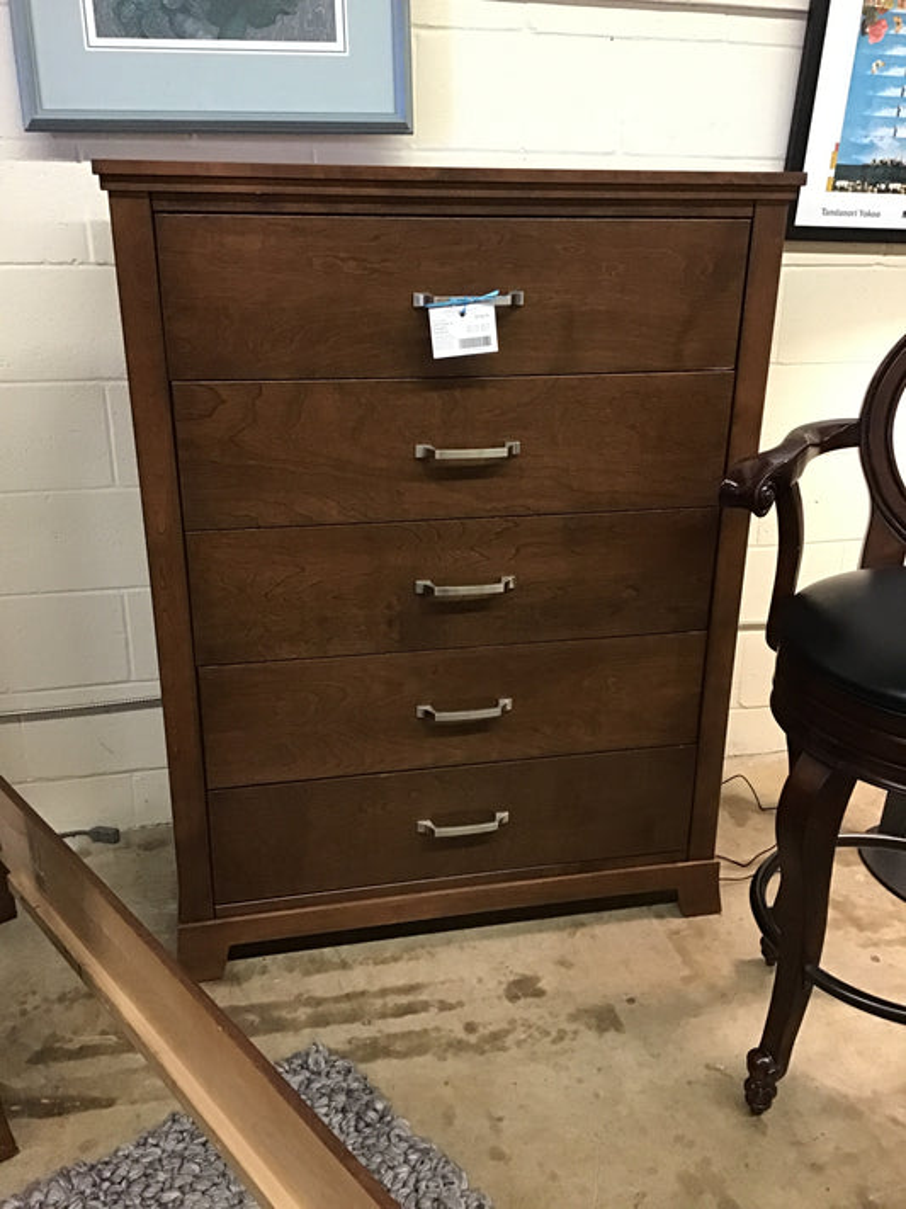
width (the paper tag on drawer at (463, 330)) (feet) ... 0.3
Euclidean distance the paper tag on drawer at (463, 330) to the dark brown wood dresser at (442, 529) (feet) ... 1.1
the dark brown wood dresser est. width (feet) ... 3.2
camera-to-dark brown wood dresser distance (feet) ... 7.8
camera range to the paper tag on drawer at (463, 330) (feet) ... 7.4
